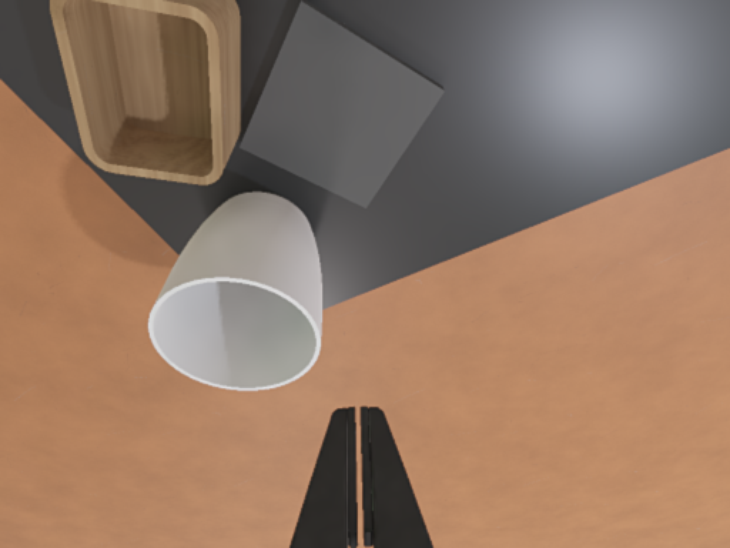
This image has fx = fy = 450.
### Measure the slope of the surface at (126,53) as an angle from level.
0°

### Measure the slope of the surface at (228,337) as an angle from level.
87°

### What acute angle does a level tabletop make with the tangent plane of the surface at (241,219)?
83°

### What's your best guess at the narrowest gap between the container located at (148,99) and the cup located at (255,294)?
2.4 cm

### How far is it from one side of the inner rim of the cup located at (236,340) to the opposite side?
8.1 cm

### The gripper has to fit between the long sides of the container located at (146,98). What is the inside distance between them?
5.5 cm

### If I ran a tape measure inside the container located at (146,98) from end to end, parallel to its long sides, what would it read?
7.0 cm

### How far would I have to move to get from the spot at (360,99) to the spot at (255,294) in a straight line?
14.6 cm

